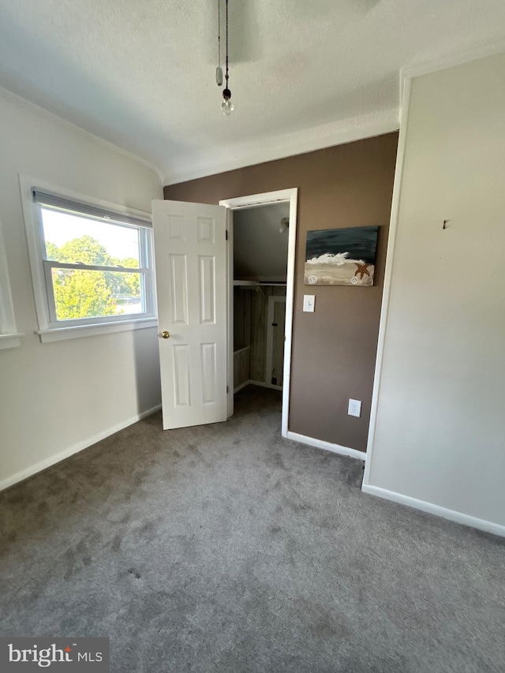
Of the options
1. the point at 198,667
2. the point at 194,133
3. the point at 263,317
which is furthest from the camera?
the point at 263,317

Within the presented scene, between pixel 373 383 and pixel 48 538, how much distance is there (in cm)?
211

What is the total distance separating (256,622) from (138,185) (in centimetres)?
312

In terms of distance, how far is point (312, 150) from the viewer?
1955 millimetres

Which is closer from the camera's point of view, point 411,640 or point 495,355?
point 411,640

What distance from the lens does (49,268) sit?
74.5 inches

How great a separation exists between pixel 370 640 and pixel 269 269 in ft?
10.1

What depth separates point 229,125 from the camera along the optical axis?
190 cm

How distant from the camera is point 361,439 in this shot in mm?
2072

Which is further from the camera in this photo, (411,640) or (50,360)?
(50,360)

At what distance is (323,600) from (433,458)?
3.17 ft

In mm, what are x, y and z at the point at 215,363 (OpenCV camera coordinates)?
(-352, 258, 2518)

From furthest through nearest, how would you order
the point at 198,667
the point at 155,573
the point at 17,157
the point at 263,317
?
the point at 263,317 → the point at 17,157 → the point at 155,573 → the point at 198,667

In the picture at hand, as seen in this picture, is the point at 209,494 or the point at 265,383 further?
the point at 265,383

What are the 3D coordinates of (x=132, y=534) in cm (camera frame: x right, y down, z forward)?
(-65, 107, 142)

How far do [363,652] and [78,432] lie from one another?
7.24 ft

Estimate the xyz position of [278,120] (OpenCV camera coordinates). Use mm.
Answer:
(180, -1517, 1840)

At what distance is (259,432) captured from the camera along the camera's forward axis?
2.44m

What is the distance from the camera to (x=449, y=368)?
1.46 metres

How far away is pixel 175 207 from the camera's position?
7.20ft

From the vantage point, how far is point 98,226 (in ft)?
7.30

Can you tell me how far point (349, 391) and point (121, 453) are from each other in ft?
6.22

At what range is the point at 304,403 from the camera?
228 centimetres
